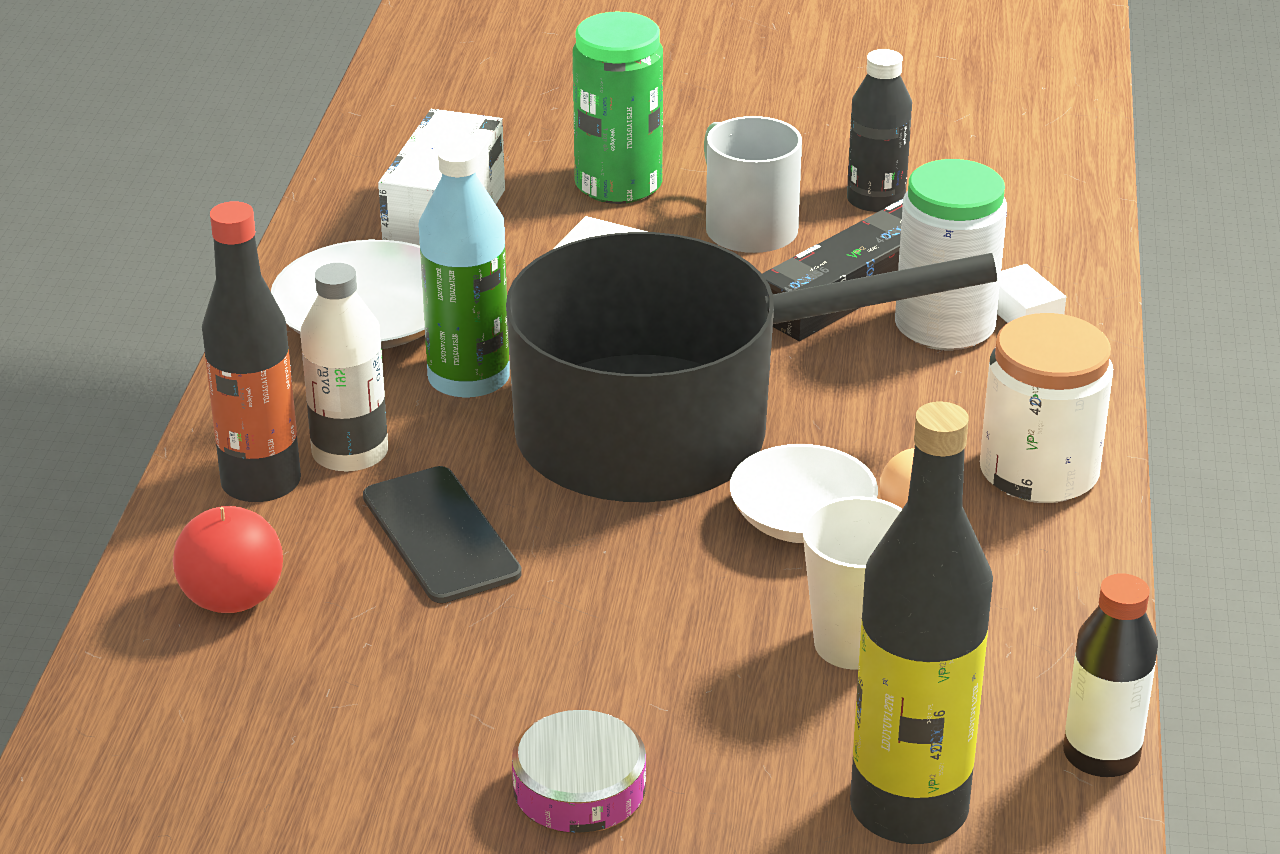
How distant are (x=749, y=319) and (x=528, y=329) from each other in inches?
6.72

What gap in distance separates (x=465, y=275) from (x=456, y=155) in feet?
0.304

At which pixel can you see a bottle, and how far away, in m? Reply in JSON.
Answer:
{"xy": [922, 649], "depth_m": 1.479}

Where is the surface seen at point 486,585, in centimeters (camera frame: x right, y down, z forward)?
(-10.8, 11.2, 177.1)

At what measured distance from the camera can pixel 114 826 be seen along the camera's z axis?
5.198 ft

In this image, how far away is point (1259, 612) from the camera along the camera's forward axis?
2.977 m

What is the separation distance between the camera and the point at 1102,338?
1.826 m

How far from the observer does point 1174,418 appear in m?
3.302

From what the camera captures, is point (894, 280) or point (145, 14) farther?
point (145, 14)

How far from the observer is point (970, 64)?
7.974 feet

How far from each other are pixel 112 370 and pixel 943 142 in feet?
4.878

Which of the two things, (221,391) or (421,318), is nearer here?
(221,391)

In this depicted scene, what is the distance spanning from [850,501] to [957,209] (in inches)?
13.54

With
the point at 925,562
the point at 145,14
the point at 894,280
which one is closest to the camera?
the point at 925,562

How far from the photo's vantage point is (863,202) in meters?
2.201

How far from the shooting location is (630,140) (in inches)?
85.53

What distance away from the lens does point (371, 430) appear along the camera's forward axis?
6.166ft

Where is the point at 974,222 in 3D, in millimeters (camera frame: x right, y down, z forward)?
(261, -159, 1954)
